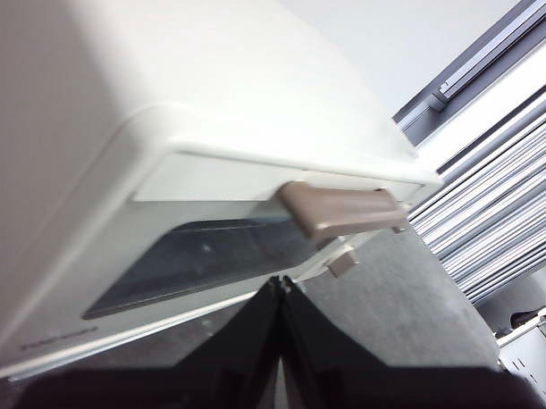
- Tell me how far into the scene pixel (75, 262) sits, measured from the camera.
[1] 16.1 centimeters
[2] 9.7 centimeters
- [1]
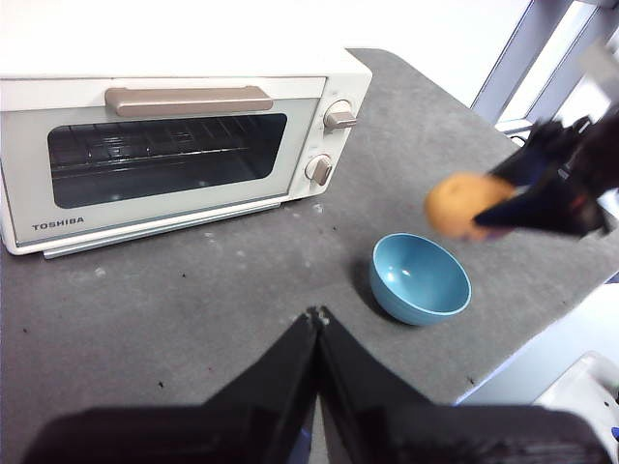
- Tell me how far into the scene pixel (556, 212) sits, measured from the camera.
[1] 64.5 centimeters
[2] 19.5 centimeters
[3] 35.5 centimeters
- [3]
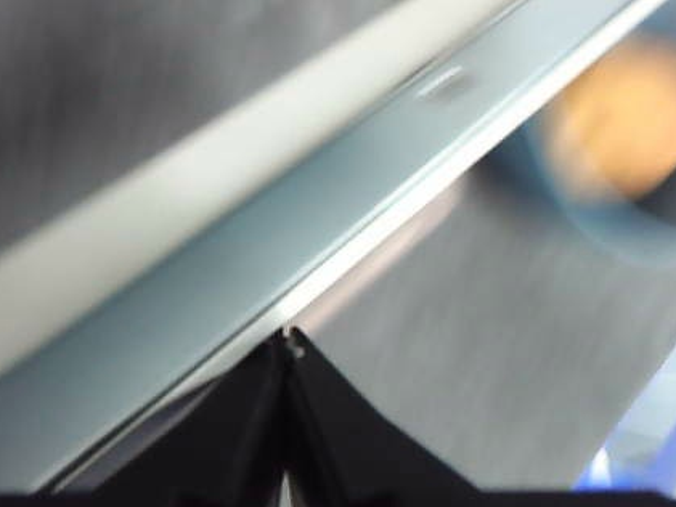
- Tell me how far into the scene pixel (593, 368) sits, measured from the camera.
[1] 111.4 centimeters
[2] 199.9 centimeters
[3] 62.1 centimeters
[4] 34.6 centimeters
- [4]
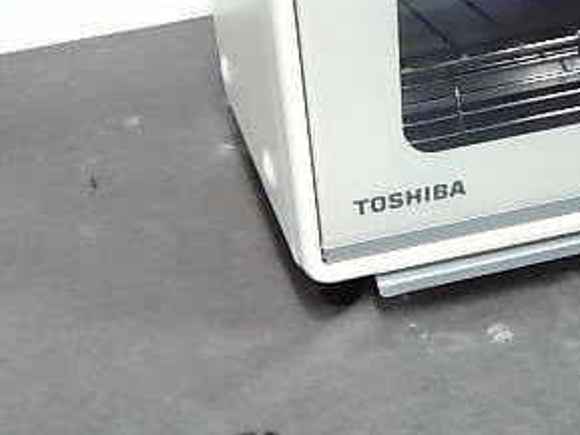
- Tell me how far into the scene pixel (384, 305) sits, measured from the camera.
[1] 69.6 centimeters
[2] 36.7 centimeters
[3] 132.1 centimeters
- [2]
